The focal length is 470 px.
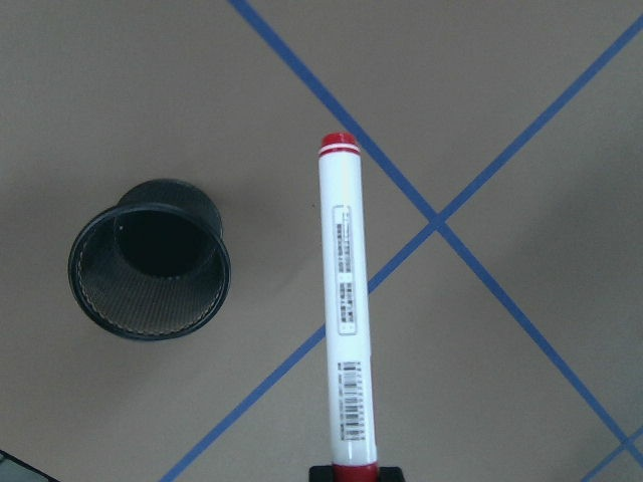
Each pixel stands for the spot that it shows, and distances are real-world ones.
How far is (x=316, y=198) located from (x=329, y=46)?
0.119 metres

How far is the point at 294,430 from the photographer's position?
0.465 meters

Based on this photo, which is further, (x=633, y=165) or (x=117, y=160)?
(x=633, y=165)

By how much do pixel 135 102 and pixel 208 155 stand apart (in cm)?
6.3

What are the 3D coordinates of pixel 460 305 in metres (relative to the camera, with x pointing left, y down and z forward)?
(-0.137, 0.062, 0.458)

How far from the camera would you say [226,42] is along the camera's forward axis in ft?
1.124

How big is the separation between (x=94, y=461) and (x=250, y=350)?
179mm

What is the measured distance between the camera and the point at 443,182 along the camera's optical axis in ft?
1.355

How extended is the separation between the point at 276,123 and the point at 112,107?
12.1cm

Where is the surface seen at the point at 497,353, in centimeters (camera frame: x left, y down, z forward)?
(-18.4, 11.6, 48.7)

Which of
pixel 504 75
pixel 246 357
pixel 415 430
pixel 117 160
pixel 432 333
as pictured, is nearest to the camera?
pixel 117 160

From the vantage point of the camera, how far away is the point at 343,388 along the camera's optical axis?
0.150 m

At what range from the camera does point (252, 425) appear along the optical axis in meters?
0.453

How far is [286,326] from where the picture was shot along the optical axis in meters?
0.426

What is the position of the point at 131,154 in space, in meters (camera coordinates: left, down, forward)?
(0.144, -0.067, 0.353)

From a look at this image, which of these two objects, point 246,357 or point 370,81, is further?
point 246,357

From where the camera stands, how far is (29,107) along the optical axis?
330mm

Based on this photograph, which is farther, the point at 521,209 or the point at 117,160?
the point at 521,209

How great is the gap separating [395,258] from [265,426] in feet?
0.682

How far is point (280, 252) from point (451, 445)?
301 mm

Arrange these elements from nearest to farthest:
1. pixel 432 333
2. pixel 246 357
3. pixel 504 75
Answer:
pixel 504 75
pixel 246 357
pixel 432 333

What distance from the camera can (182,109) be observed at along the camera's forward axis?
0.351 metres

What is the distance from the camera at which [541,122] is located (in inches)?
16.31
